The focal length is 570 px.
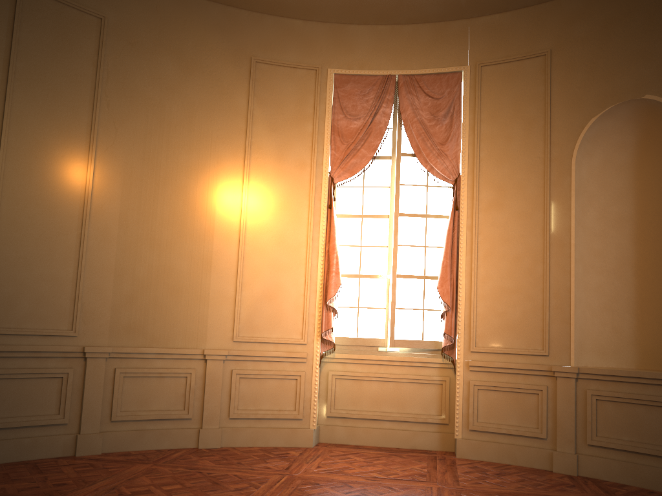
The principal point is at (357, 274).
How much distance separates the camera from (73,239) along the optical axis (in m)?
4.79

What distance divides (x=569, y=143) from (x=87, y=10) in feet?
14.3

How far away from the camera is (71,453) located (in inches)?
184

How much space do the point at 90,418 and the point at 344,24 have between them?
446cm

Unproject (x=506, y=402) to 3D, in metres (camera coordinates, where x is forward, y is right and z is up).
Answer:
(5.15, 1.34, -1.15)

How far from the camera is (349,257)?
5.88m

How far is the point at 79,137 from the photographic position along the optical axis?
16.0ft

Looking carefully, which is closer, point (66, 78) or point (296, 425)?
point (66, 78)

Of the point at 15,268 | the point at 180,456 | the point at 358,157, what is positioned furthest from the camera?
the point at 358,157

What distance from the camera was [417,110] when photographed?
576 centimetres

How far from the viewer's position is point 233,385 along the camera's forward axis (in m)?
5.35

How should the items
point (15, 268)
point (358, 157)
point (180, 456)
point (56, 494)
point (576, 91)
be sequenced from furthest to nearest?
point (358, 157), point (576, 91), point (180, 456), point (15, 268), point (56, 494)

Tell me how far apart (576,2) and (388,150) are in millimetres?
2179

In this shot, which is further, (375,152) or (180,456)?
(375,152)

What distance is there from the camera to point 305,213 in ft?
18.6

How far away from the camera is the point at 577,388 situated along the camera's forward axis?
484cm

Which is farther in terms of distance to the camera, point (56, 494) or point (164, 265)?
point (164, 265)

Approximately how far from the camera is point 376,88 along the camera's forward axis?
5.85 m

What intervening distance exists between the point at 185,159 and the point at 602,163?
384 cm

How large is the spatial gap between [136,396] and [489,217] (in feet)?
11.7

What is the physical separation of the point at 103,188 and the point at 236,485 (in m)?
2.78

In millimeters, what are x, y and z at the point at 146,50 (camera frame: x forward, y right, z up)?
(5263, -1937, 2056)

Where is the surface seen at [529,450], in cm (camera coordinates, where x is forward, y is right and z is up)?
(497, 149, -153)
